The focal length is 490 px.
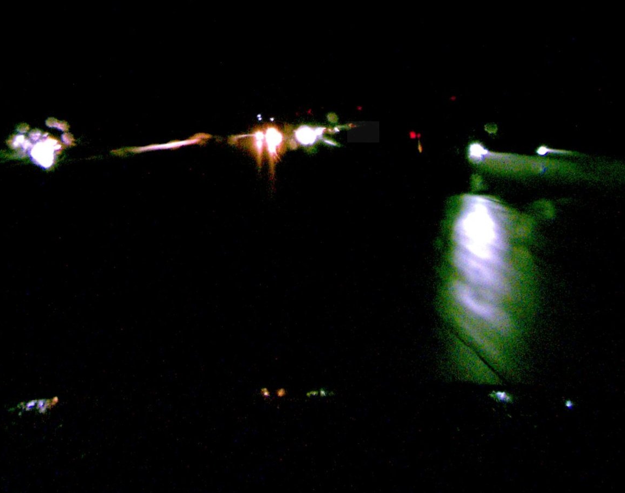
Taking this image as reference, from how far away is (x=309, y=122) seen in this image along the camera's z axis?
4.10 metres

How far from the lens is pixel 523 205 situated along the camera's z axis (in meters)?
11.3

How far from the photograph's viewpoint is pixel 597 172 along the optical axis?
1603cm

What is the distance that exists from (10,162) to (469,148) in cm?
2631

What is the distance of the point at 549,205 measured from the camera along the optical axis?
37.3ft

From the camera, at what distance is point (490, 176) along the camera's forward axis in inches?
618

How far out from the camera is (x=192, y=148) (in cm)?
4000

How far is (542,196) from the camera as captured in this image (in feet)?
41.0

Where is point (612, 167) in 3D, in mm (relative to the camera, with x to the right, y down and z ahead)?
(8522, -2451, 15352)

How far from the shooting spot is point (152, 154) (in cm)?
2750

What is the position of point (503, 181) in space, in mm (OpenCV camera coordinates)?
(5613, -2067, 15597)

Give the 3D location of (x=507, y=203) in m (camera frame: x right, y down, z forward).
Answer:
(4.17, -1.04, 11.49)

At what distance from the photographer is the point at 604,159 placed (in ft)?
51.3

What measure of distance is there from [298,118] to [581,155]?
50.5 feet
